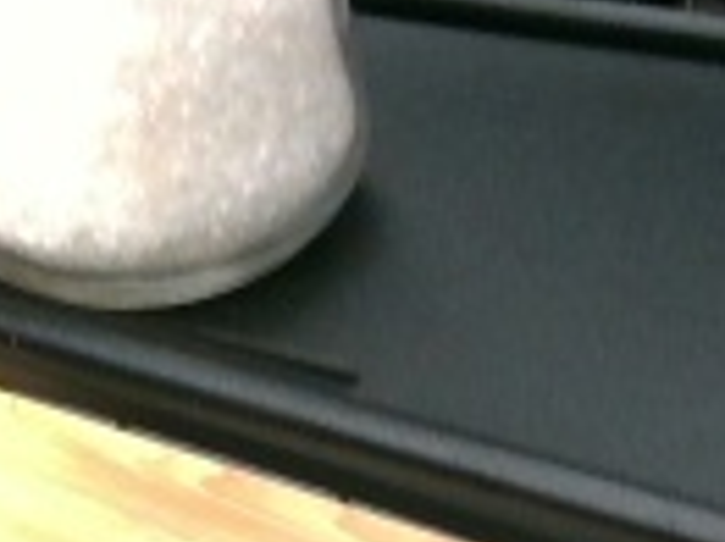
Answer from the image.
depth of the point at (113, 41)
I need it in inches. Format: JSON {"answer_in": 5.6}
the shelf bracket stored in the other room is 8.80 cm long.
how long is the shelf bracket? 8.80 cm
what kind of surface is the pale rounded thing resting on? a dark, flat surface with a raised edge
How far is the point at (113, 41) located from the spot at pixel (683, 450)? I need it in inches. Format: JSON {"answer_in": 3.1}
How far off is the spot at pixel (74, 24) from whoever took this picture? I need it in inches. Format: JSON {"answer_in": 5.5}
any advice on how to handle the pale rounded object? grip it gently from the sides
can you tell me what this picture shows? it's a blurry close-up of a pale, speckled, rounded object on a dark surface with a raised edge, with something light and wood-coloured in the bottom left corner.
